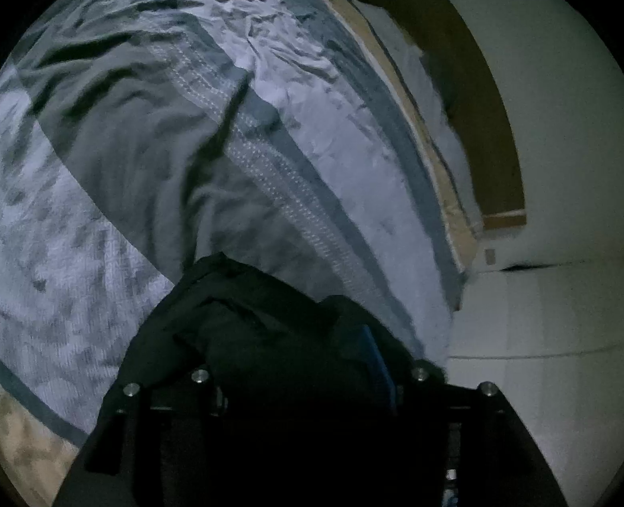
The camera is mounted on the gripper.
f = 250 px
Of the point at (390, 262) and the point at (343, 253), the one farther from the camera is the point at (390, 262).
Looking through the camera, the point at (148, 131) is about 0.18 m away.
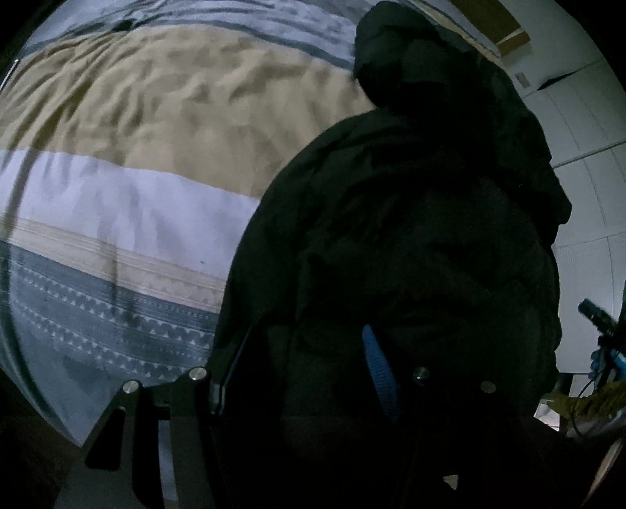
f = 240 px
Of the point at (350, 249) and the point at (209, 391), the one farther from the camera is the point at (350, 249).
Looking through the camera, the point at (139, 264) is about 0.12 m away.
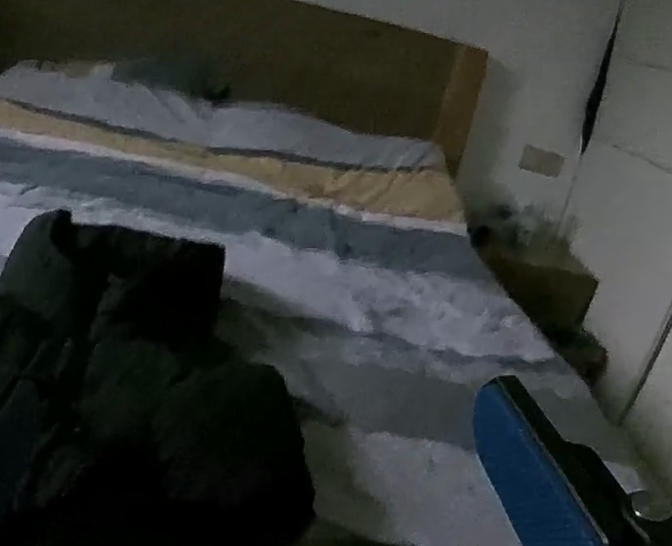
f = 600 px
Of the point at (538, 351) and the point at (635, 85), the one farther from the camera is the point at (635, 85).
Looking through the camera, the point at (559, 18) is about 1.96 m away.
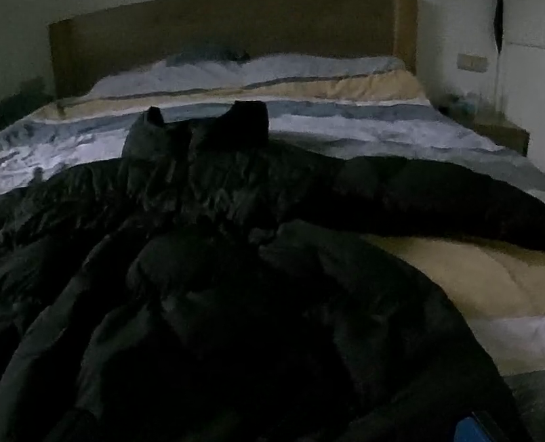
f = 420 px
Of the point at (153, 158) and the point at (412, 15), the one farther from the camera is the point at (412, 15).
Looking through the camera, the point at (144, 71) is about 1.83 m away.
